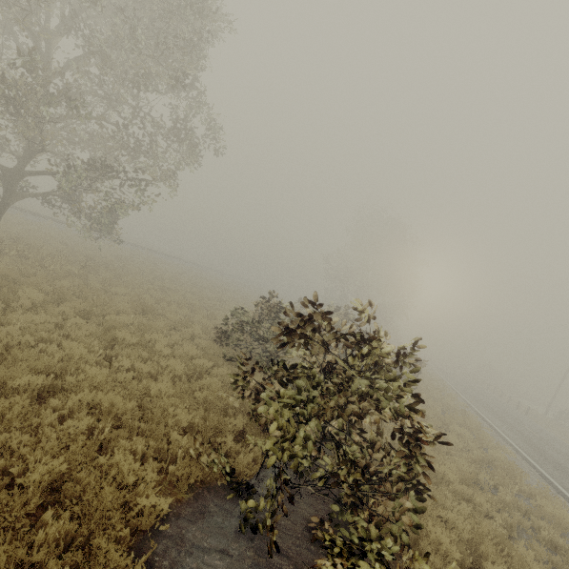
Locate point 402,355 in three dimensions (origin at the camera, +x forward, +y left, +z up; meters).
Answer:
(5.00, -1.92, -1.17)

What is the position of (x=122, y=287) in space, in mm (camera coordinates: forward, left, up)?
(14436, 7757, -155)

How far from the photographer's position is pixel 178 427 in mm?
6117

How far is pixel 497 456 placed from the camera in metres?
11.8

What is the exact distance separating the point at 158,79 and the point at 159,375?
13.3m

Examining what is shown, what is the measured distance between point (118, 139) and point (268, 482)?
17.9 metres

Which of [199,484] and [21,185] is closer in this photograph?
[199,484]

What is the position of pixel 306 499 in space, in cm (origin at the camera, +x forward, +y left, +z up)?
(596, -43, -422)

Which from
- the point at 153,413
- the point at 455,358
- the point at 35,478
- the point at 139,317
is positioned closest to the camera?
the point at 35,478

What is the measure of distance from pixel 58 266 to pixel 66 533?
44.0ft

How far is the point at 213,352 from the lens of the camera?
10.9 meters

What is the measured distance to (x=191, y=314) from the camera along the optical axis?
16.0m

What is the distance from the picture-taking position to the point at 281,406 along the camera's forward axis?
441 centimetres

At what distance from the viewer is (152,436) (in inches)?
211

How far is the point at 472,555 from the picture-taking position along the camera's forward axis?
6.12 meters

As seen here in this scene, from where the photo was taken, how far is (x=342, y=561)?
2.27 meters

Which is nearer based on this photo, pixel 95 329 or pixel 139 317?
pixel 95 329

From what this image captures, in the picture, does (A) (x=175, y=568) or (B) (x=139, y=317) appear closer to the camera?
(A) (x=175, y=568)

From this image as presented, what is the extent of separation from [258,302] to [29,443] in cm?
784

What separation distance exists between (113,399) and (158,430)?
38.6 inches

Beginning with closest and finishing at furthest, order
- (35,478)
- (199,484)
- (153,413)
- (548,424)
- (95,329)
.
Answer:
(35,478) → (199,484) → (153,413) → (95,329) → (548,424)

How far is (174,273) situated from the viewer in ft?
98.7
